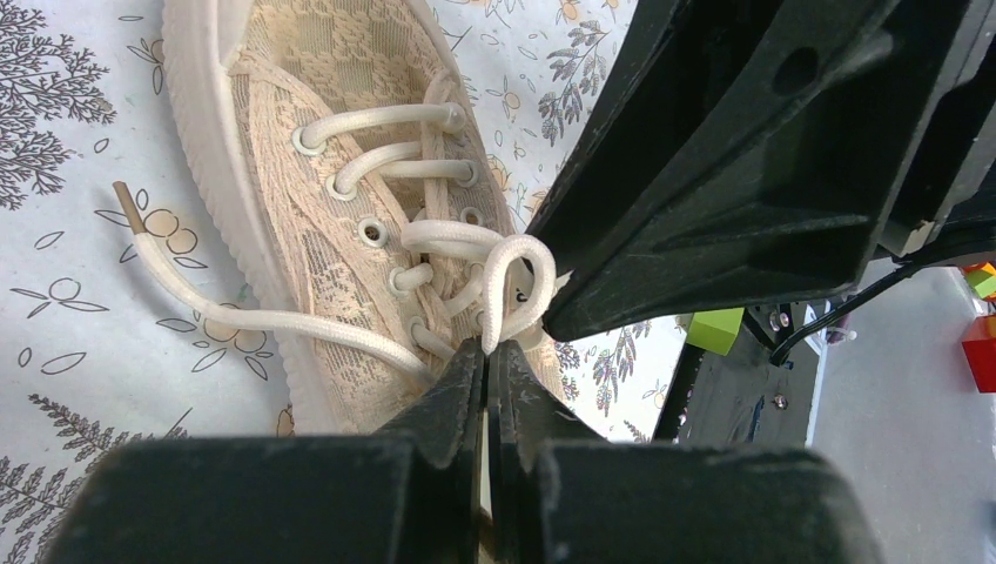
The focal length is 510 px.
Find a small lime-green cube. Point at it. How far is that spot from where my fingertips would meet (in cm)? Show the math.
Where the fingertips would meet: at (493, 351), depth ≈ 14.9 cm
Small lime-green cube: at (714, 328), depth ≈ 29.2 cm
Forward = object depth - fingertip depth = 29.2 - 14.9 = 14.3 cm
Right of the fingertips ≈ 12.6 cm
Down from the fingertips ≈ 0.5 cm
Straight-line distance = sqrt(forward^2 + right^2 + down^2) = sqrt(14.3^2 + 12.6^2 + 0.5^2) = 19.1 cm
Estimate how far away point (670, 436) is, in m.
0.278
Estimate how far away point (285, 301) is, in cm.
13.6
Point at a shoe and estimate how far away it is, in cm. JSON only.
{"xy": [330, 138], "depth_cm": 14.2}
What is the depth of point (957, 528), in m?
0.476
